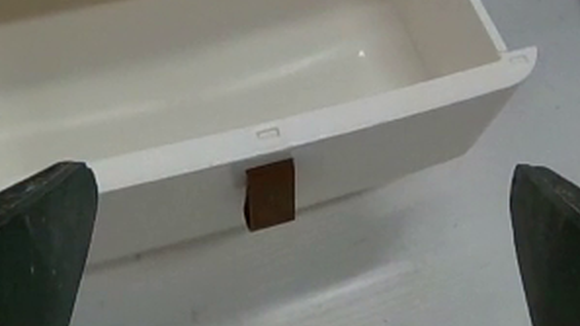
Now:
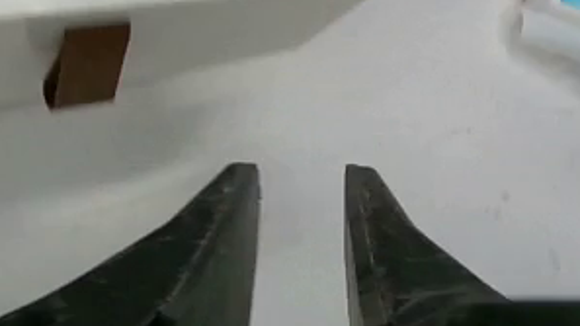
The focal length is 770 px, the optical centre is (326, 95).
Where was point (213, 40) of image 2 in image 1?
[377, 161]
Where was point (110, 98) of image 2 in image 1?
[292, 219]
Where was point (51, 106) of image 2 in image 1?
[251, 229]
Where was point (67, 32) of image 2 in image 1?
[248, 172]
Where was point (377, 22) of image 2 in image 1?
[563, 117]
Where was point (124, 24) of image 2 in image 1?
[288, 160]
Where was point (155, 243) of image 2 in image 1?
on the gripper
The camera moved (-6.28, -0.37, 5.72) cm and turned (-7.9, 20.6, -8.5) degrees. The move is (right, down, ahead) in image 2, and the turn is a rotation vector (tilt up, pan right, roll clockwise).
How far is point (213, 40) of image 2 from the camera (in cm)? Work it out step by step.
Match in image 1: (377, 161)
Lens distortion: small
With the camera's turn undone = (377, 161) rotated by (7.9, -20.6, 8.5) degrees = (91, 40)
Shift in x = 91 − 213 = -122 px
Pixels from centre = 91 − 326 = -235 px
Depth = (focal length × move right − pixels from centre × move ahead) / shift = (770 × (-6.28) − (-235) × 5.72) / (-122) = (-4835.6 − (-1344.2)) / (-122) = -3491.4 / (-122) = 28.6 cm
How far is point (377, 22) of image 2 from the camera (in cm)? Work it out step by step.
Match in image 1: (563, 117)
Lens distortion: small
With the camera's turn undone = (563, 117) rotated by (7.9, -20.6, 8.5) degrees = (282, 24)
Shift in x = 282 − 377 = -95 px
Pixels from centre = 282 − 326 = -44 px
Depth = (focal length × move right − pixels from centre × move ahead) / shift = (770 × (-6.28) − (-44) × 5.72) / (-95) = (-4835.6 − (-251.68)) / (-95) = -4583.92 / (-95) = 48.3 cm
